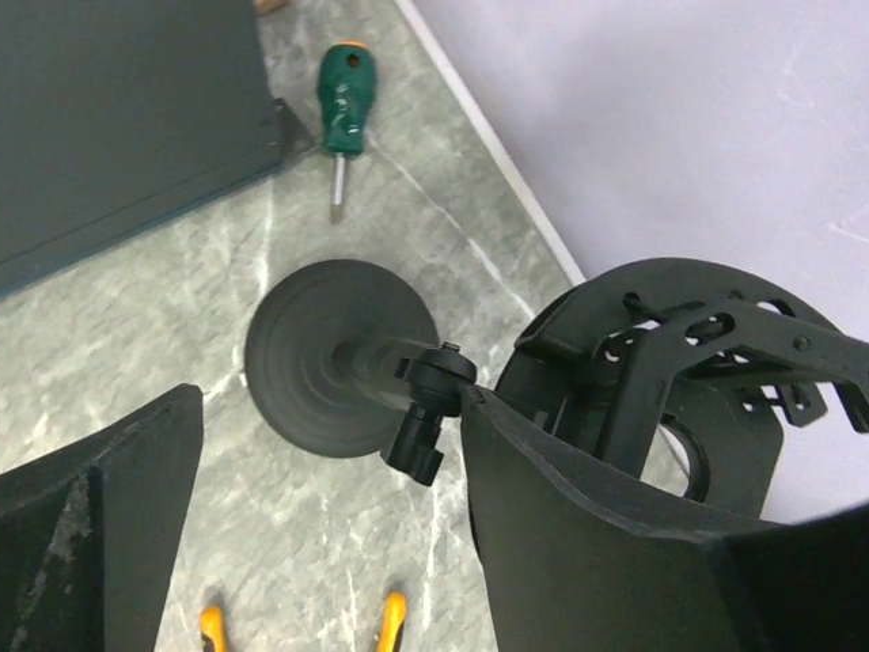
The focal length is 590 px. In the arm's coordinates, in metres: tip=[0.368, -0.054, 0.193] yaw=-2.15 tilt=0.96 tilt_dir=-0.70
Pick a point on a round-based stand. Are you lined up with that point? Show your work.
Round-based stand: at (312, 360)
Where the gripper would land if it went straight down: (289, 381)
Offset right in the picture ≈ 0.013 m
Offset up in the picture ≈ 0.011 m
Picture right, in the arm's axes = (cos(yaw), sin(yaw)) = (cos(-2.15), sin(-2.15)) = (-0.547, -0.837)
Picture up, in the arm's axes = (-sin(yaw), cos(yaw)) = (0.837, -0.547)
Move = offset right × picture right + offset up × picture up = 0.013 × (-0.547, -0.837) + 0.011 × (0.837, -0.547) = (0.002, -0.017) m
Target = tip + move = (0.368, -0.054) + (0.002, -0.017) = (0.370, -0.071) m
Length of the move = √(0.002² + (-0.017)²) = 0.017 m
Lined up (within 0.02 m)? 0.017 < 0.02, so yes
